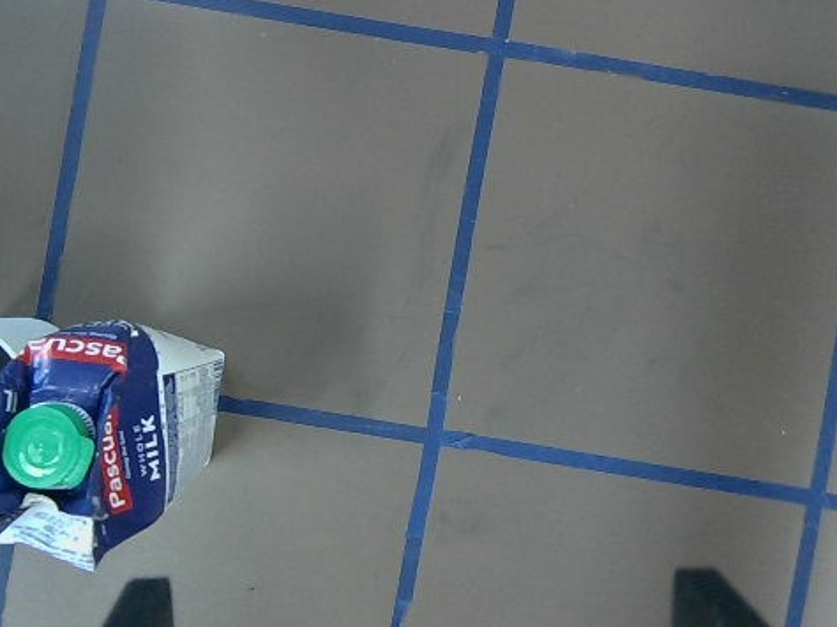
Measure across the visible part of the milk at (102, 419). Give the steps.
True size ≈ 9.1 cm
Opposite edges: (62, 559), (130, 323)
Apparent size = √((130 − 62)² + (559 − 323)²) = 246 px
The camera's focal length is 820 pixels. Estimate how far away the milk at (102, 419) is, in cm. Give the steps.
Depth = focal length × true size / apparent size = 820 × 9.1 / 246 = 30.3 cm
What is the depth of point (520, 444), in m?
0.496
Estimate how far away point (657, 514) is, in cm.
49.7
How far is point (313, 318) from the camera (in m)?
0.495
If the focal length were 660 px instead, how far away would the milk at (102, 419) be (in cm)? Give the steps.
Depth = focal length × true size / apparent size = 660 × 9.1 / 246 = 24.4 cm
